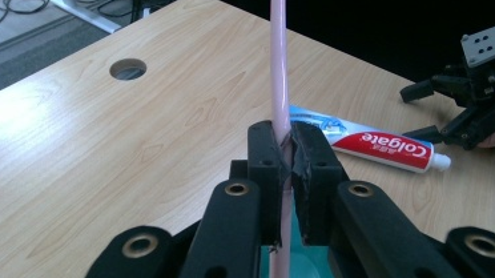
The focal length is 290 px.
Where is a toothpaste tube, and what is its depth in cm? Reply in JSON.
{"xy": [401, 152], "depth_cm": 32.9}
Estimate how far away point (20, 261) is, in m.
0.242
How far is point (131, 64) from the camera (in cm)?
42.1
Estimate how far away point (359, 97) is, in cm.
42.6
